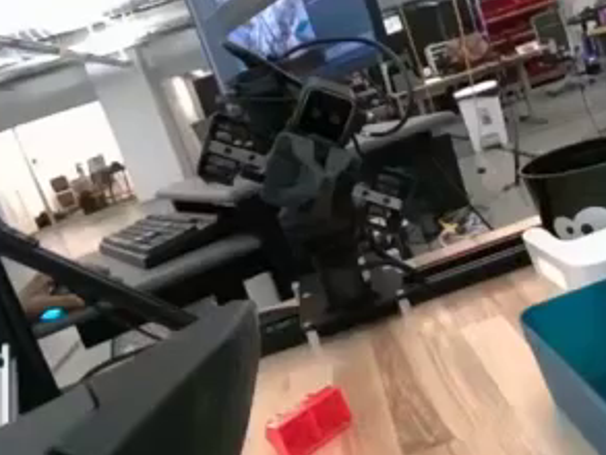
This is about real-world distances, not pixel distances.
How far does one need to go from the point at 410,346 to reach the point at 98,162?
4.70 m

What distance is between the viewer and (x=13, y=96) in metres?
4.90

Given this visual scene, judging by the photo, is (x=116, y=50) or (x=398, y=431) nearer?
(x=398, y=431)

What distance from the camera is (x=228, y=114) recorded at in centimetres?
56.8

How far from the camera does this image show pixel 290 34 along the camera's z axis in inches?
45.77

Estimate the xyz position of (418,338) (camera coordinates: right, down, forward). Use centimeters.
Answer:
(11.8, 11.1, 67.2)

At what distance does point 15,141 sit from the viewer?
16.241 ft

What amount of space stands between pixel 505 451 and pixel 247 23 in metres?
1.02

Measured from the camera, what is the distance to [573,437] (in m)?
0.43

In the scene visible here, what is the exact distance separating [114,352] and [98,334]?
7.6 cm

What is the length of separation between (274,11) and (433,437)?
885 mm

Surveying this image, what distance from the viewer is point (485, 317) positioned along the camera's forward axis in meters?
0.66

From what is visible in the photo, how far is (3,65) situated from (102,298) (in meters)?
4.62

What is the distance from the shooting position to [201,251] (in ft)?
3.74

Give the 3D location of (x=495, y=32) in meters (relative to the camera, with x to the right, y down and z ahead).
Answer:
(1.476, -1.494, 4.991)

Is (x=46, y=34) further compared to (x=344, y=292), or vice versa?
(x=46, y=34)

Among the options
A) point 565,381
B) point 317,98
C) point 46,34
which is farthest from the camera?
point 46,34

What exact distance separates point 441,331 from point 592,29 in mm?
4954

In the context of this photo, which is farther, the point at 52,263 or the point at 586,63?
the point at 586,63

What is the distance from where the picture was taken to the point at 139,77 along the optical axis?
16.330ft

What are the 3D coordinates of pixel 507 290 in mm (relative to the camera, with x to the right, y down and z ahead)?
(221, 68, 706)

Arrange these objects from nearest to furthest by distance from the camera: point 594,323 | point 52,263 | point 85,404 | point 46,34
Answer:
1. point 85,404
2. point 594,323
3. point 52,263
4. point 46,34

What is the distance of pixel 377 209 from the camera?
2.019ft
